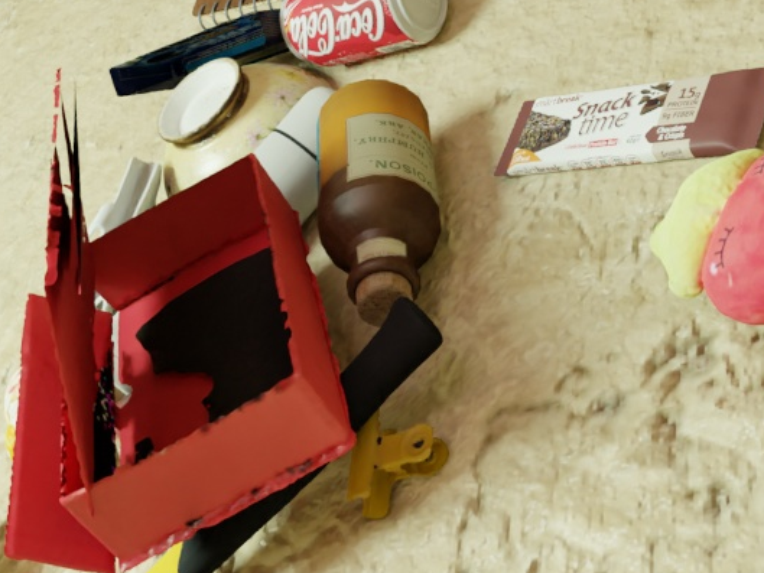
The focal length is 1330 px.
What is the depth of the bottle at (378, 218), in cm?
73.6
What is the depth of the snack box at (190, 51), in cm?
96.5
